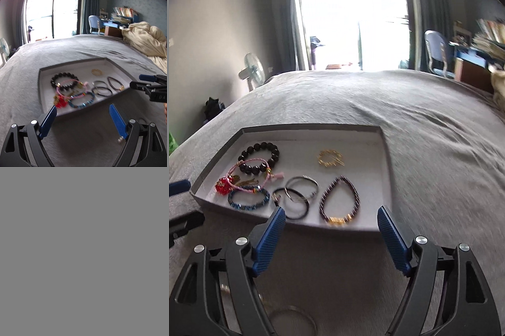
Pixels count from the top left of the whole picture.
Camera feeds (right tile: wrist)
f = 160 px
**Please tell me the depth of point (429, 82) as seen from the camera. Tell me briefly.**
Along the camera's viewing axis, point (429, 82) is 25.3 inches out.

**Give an estimate of the distance between point (296, 119) and point (378, 262). Answer in a sentence.**
The vector from point (296, 119) to point (378, 262) has a length of 14.1 inches.

**So how far away from us is point (378, 262) in this picture? Tell me briefly.**
The camera depth at point (378, 262) is 5.5 inches.

**Work out how far point (296, 119) is from the camera's viewpoint. Tell me briefly.**
From the lens, point (296, 119) is about 14.9 inches away.

**What's the z-distance of point (434, 60) from the camera? Tell me briefly.**
The photo places point (434, 60) at a depth of 38.1 inches.

**Note to self: check how much farther point (221, 121) is from the camera than point (304, 227). Answer in a sentence.**
Taking point (304, 227) as the reference, point (221, 121) is farther away by 11.2 inches.

**How far is point (287, 59) from me, looking through this camera? Answer in a sentence.**
Relative to the camera, point (287, 59) sits at a depth of 75.1 inches.

